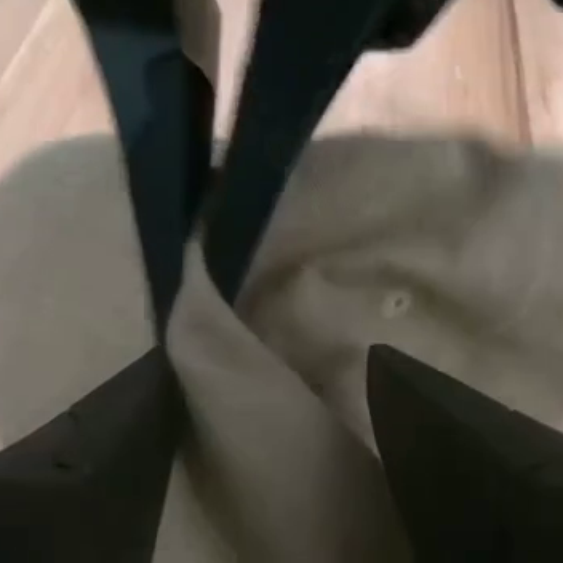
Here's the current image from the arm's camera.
the raised hat cloth @ <250, 451> side-to-side offset (cm)	0.7 left
distance camera to the raised hat cloth @ <250, 451> (cm)	9.3
